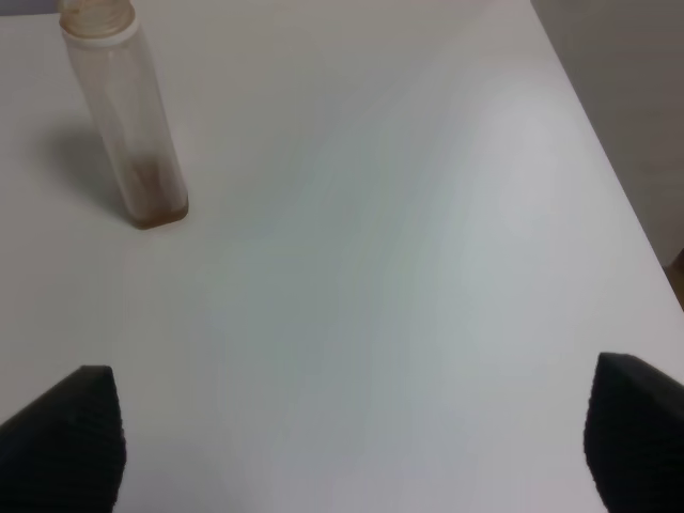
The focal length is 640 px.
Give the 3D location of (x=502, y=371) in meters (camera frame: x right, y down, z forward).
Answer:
(0.097, 0.066, 0.386)

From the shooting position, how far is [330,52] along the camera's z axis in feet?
1.865

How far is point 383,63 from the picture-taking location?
561 mm

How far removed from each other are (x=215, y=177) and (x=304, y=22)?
20.2 cm

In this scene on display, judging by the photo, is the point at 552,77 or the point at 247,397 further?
the point at 552,77

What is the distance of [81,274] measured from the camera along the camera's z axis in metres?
0.424

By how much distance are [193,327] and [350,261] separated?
0.111m

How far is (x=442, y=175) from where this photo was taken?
48.3 centimetres

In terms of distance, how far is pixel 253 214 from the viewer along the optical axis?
45.8cm

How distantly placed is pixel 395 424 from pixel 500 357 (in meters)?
0.079

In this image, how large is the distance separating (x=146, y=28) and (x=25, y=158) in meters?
0.175

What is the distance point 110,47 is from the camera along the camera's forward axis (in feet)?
1.127

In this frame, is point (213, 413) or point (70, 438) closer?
point (70, 438)

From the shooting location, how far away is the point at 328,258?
436 mm

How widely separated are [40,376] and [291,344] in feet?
0.480

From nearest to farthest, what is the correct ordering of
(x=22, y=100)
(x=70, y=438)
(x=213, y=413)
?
(x=70, y=438) → (x=213, y=413) → (x=22, y=100)

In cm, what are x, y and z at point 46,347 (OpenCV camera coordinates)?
(-17.6, 5.2, 39.0)

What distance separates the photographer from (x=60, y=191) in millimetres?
467

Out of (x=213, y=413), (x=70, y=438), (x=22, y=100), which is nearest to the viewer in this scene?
(x=70, y=438)

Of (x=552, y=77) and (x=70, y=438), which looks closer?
(x=70, y=438)

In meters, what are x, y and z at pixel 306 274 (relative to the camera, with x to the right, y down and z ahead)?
(-0.022, 0.009, 0.427)

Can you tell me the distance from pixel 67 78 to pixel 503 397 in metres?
0.428

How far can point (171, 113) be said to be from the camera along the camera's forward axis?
519mm
